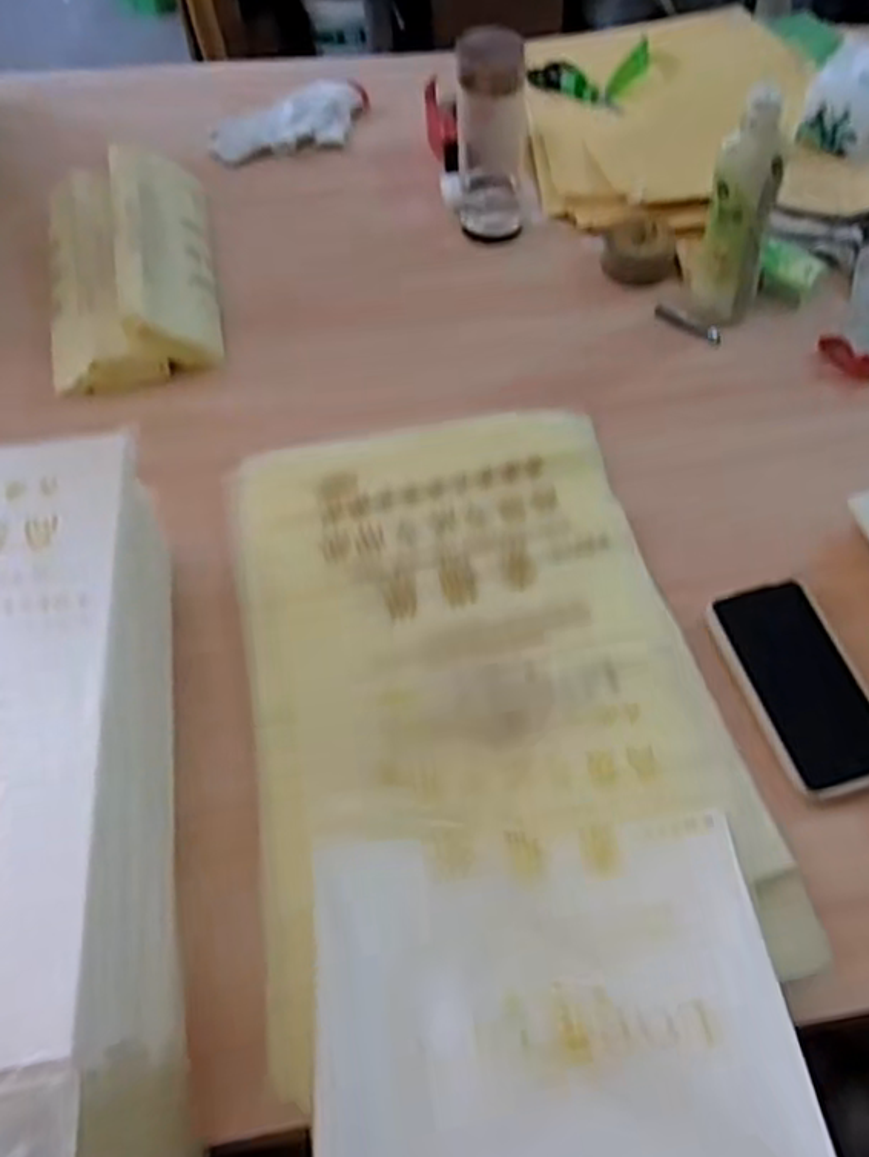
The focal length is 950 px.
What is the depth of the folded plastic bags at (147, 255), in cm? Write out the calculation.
Edge pixels: (129, 145), (129, 389)
True size: about 24.1 cm
Apparent size = 389 - 145 = 244 px
Distance from the camera = focal length * true size / apparent size = 950 * 24.1 / 244 = 93.8 cm
